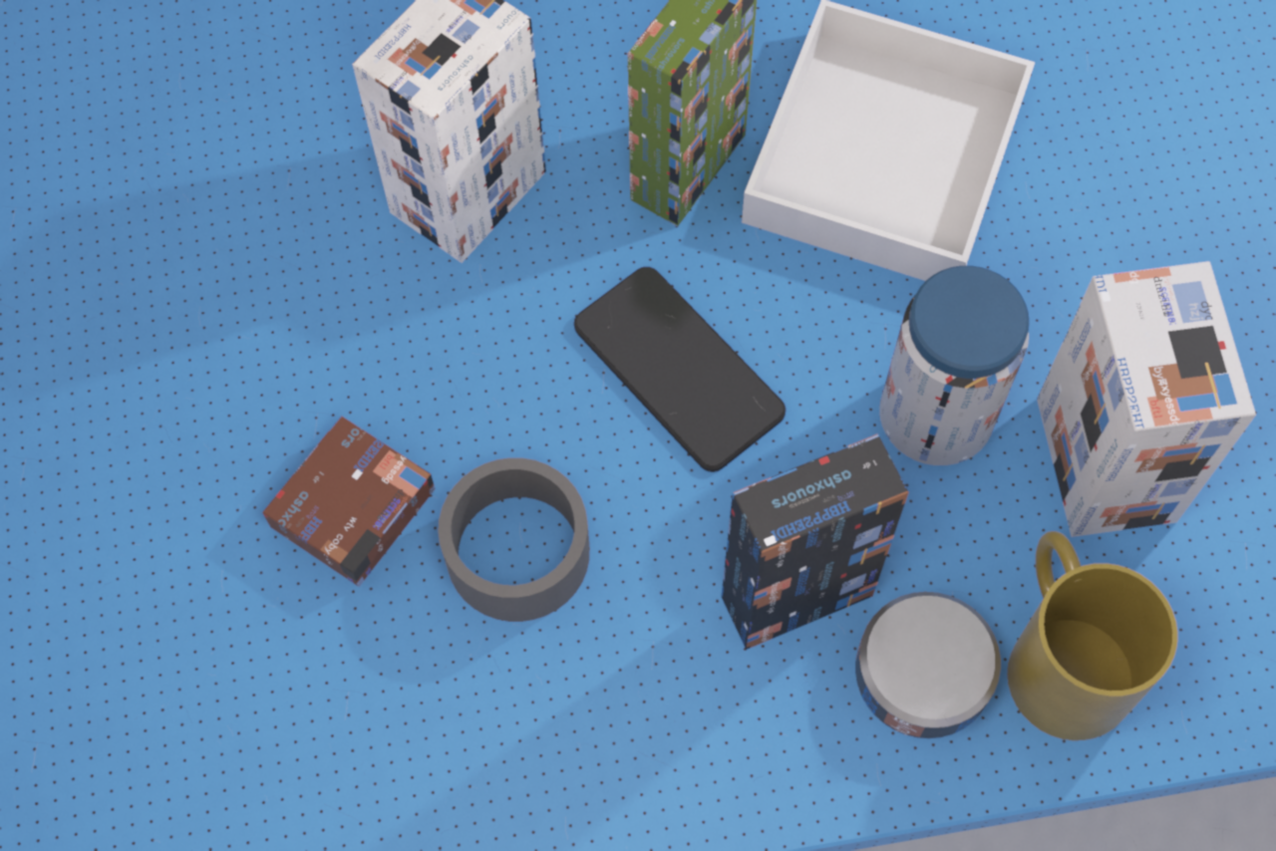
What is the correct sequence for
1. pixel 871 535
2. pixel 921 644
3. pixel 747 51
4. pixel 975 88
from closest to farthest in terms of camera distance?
pixel 871 535 < pixel 921 644 < pixel 747 51 < pixel 975 88

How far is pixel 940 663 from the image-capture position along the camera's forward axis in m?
1.11

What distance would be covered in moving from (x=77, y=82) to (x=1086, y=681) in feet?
2.65

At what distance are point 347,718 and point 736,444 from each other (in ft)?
0.99

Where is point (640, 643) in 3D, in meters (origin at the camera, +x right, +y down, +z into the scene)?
(0.002, 0.136, 1.157)

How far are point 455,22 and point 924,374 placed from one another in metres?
0.35

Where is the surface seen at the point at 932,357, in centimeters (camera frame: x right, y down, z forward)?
(17.1, -4.0, 107.8)

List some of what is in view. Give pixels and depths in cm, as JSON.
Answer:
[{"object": "tray", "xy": [886, 142], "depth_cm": 129.9}, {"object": "can", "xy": [927, 665], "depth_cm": 111.4}]

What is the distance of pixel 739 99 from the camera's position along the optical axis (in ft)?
4.08

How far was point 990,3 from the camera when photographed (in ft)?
4.43

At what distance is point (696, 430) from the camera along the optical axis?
1206 millimetres

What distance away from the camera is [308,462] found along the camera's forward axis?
1.18m

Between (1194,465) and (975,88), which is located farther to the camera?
(975,88)

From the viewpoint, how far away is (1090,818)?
79.27 inches

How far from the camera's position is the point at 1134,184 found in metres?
1.29

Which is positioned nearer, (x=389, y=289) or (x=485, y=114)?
(x=485, y=114)

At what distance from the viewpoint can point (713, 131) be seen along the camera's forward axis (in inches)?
48.37

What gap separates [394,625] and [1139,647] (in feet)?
1.50
